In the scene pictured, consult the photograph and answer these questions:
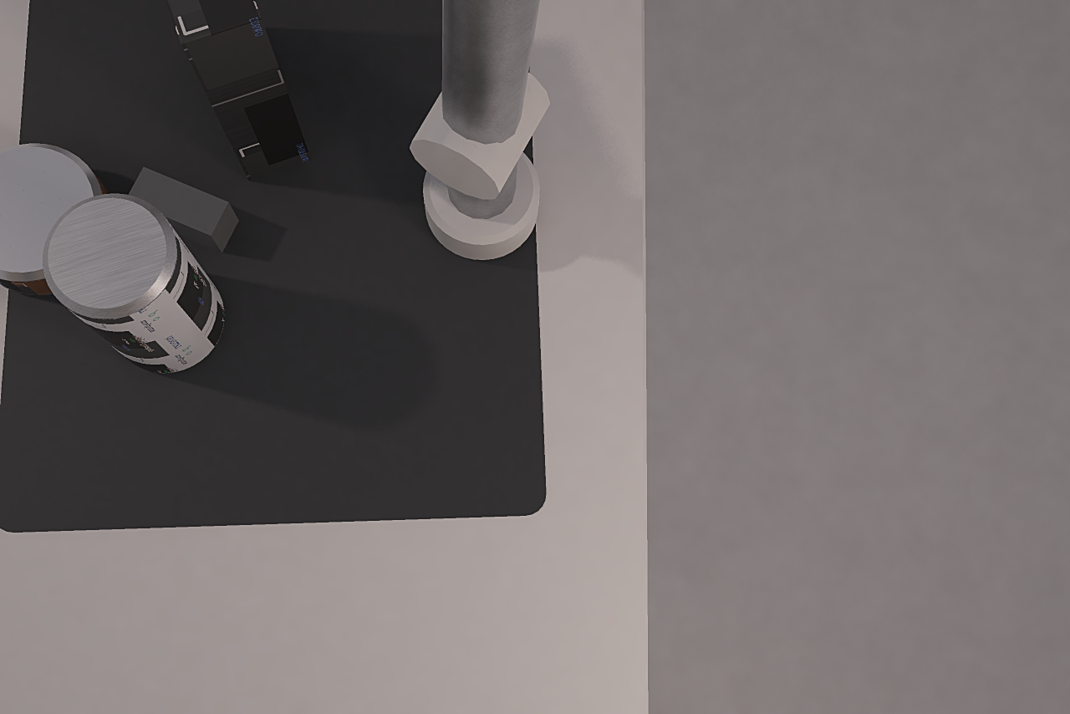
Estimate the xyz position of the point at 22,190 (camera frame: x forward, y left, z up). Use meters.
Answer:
(0.703, 0.295, 0.096)

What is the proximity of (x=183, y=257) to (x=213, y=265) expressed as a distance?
0.356ft

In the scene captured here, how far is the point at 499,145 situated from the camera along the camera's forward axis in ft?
2.003

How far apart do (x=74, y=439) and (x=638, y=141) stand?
0.382 meters

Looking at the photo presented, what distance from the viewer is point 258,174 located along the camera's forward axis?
742mm

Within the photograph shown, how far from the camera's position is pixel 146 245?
23.89 inches

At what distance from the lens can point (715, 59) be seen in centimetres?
153.7

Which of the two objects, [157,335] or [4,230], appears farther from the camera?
[4,230]

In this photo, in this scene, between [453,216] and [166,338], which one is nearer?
[166,338]

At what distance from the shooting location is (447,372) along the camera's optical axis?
0.721 metres

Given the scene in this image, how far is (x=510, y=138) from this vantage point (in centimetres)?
61.5

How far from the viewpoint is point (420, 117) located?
0.761m

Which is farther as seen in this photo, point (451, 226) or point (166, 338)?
point (451, 226)

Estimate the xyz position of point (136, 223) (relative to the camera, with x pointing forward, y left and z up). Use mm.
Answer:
(609, 199, 67)

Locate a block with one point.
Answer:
[187,209]

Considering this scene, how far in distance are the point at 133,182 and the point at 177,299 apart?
151mm

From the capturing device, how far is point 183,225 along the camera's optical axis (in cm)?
70.9

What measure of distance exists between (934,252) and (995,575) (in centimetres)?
39.0
